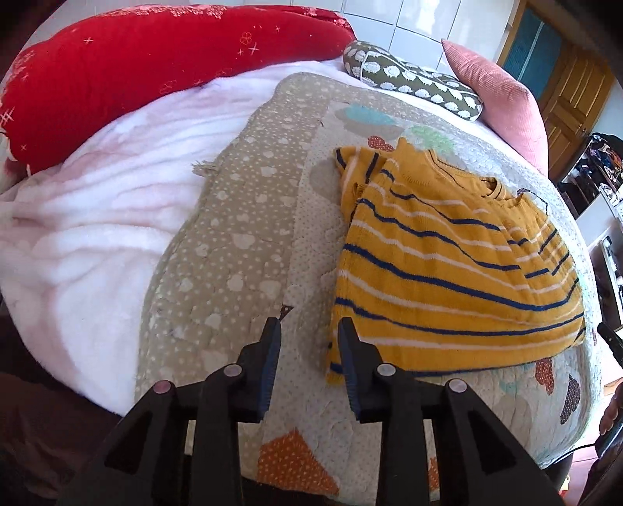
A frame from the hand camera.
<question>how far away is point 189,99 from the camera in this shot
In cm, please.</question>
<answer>That's 34.7 centimeters.</answer>
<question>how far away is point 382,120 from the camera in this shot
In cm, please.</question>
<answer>That's 35.2 centimeters.</answer>
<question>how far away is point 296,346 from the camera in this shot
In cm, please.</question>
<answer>That's 15.1 centimeters.</answer>
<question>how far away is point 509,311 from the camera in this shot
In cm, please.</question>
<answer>That's 15.0 centimeters.</answer>
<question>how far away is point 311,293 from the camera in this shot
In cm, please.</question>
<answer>That's 17.4 centimeters.</answer>
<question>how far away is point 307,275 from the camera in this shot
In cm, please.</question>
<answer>That's 18.2 centimeters.</answer>
